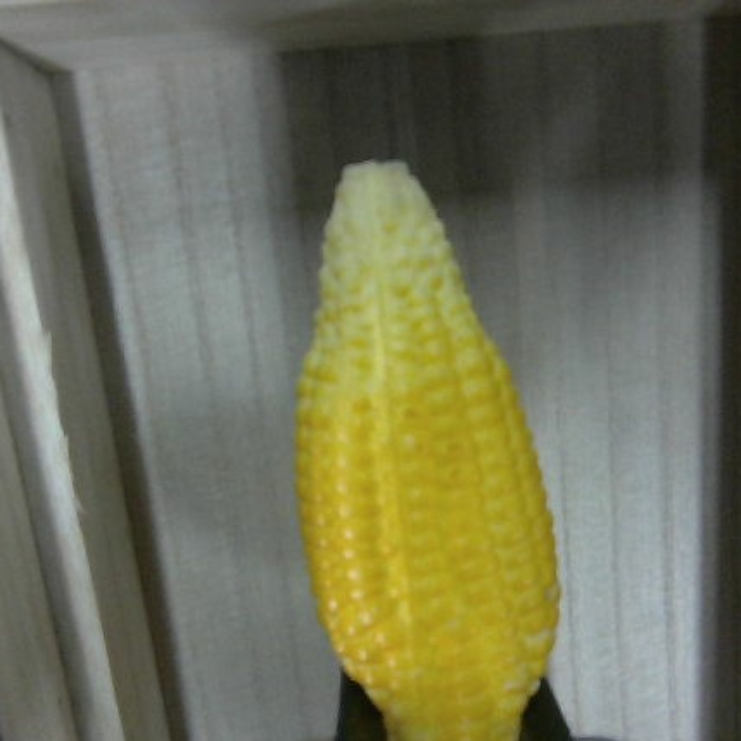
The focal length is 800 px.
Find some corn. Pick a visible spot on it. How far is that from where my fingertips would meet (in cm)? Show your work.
Where the fingertips would meet: at (439, 705), depth ≈ 16.0 cm
Corn: at (425, 517), depth ≈ 12.4 cm
Forward = object depth - fingertip depth = 12.4 - 16.0 = -3.6 cm
Right of the fingertips ≈ -0.5 cm
Down from the fingertips ≈ -4.2 cm
Straight-line distance = √(forward² + right² + down²) = √((-3.6)² + (-0.5)² + (-4.2)²) = 5.6 cm
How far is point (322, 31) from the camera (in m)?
0.16
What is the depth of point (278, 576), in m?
0.20
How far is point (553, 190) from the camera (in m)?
0.19
